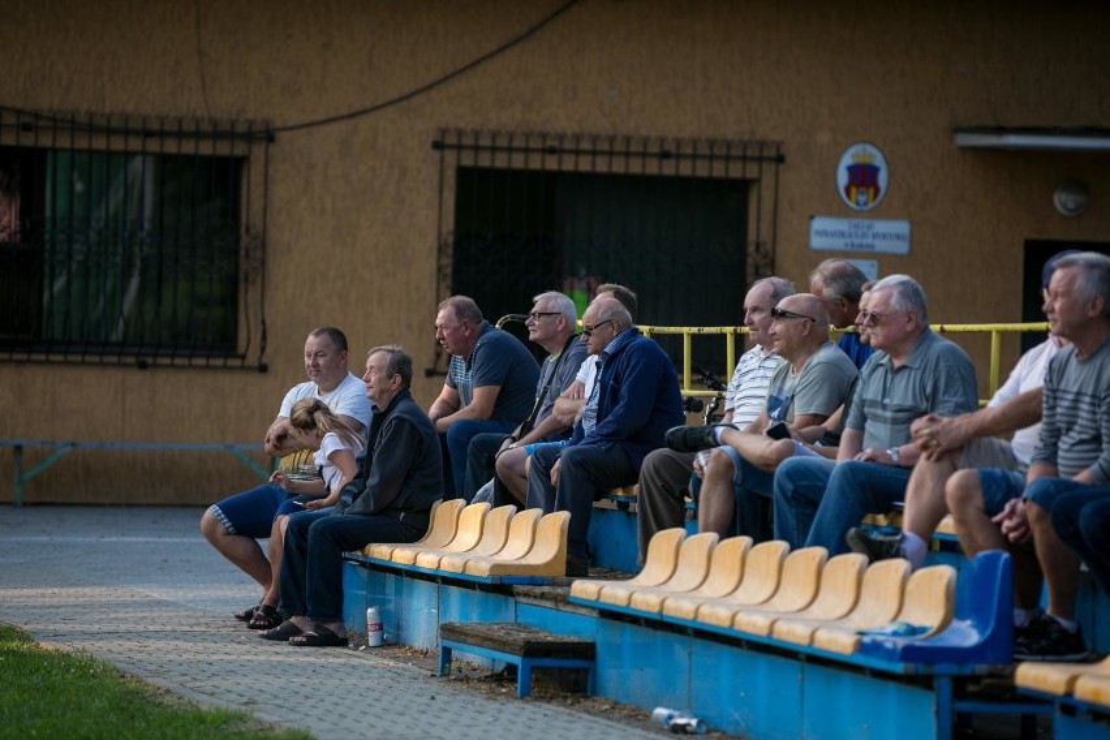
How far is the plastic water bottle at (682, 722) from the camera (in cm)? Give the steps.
Edge pixels: (651, 715), (707, 728)
Actual size ≈ 21.5 cm
Apparent size = sqrt((707 - 651)^2 + (728 - 715)^2) = 57 px
Focal length ≈ 3770 px
Depth = focal length * actual size / apparent size = 3770 * 21.5 / 57 = 1422.0 cm
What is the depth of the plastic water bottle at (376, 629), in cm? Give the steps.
Edge pixels: (374, 605), (376, 647)
Actual size ≈ 21.3 cm
Apparent size = sqrt((376 - 374)^2 + (647 - 605)^2) = 42 px
Depth = focal length * actual size / apparent size = 3770 * 21.3 / 42 = 1911.9 cm
